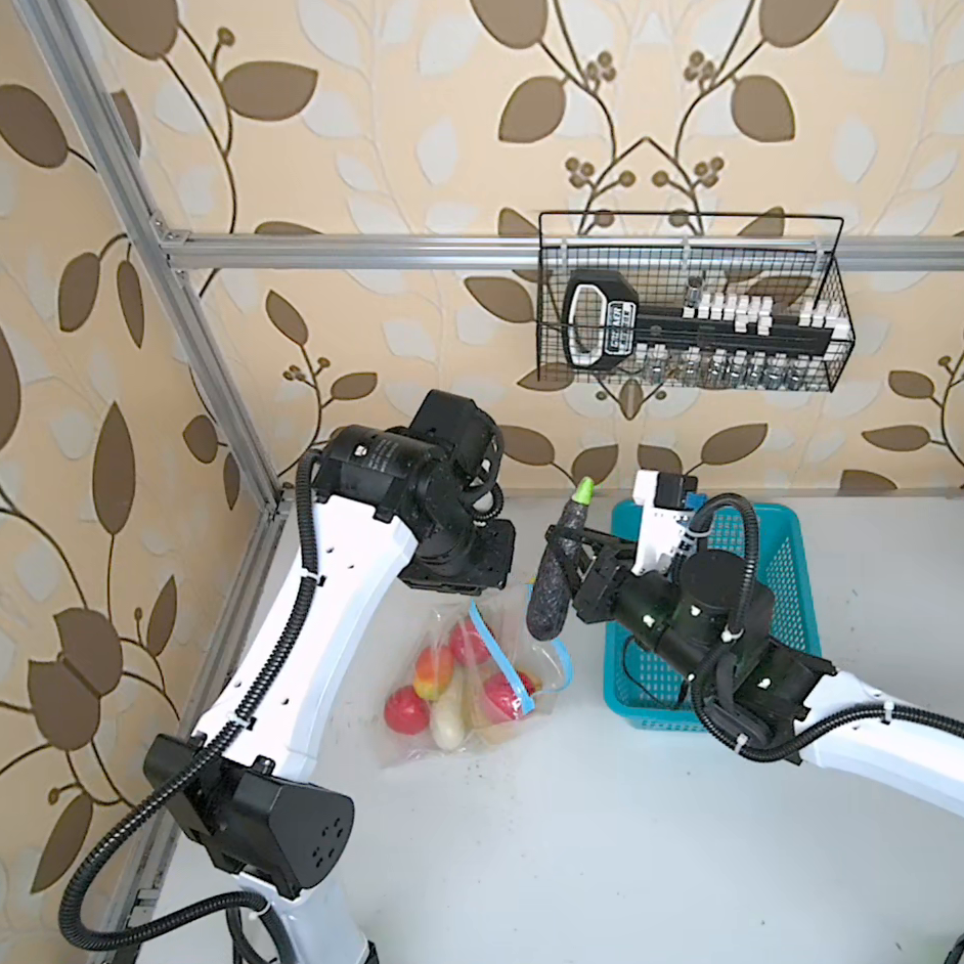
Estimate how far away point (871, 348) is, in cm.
105.5
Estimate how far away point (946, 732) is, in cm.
50.2
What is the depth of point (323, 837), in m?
0.500
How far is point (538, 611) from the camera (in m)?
0.717
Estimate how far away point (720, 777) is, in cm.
92.4
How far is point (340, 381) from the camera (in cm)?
109.6
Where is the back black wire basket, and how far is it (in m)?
(682, 299), 0.812 m
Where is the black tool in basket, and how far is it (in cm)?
(601, 310), 83.6 cm
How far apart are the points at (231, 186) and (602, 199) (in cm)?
43.9
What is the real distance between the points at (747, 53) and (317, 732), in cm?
79.2
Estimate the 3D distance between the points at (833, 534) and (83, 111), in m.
1.102
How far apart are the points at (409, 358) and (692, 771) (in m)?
0.683
